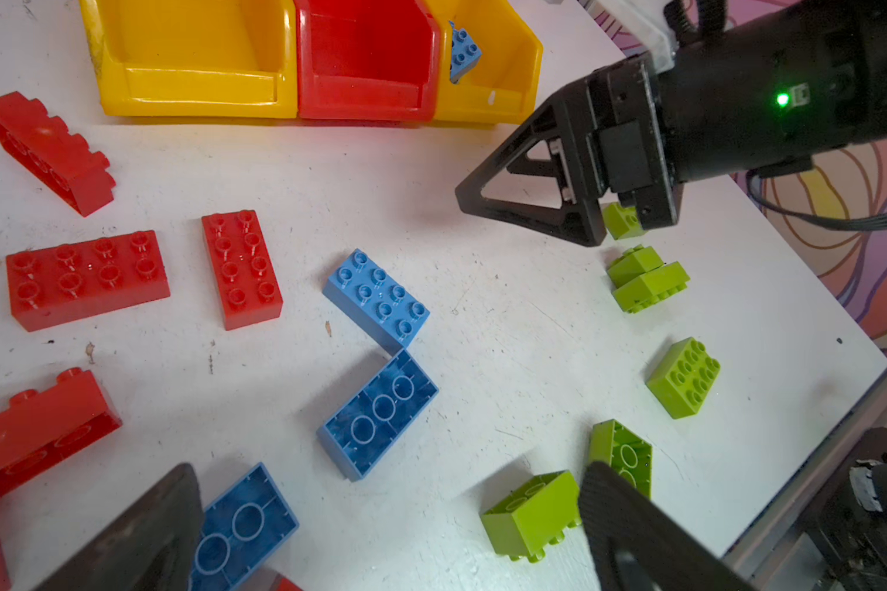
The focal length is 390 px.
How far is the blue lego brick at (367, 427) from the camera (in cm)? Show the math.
Actual size ≈ 6.7 cm
Edges: (333, 460), (424, 374)
Size in pixels = sqrt((424 - 333)^2 + (460 - 374)^2) = 125 px
Distance = focal length * actual size / size in pixels = 390 * 6.7 / 125 = 20.9 cm
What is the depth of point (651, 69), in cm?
16.7
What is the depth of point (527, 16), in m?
0.621
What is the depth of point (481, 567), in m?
0.212
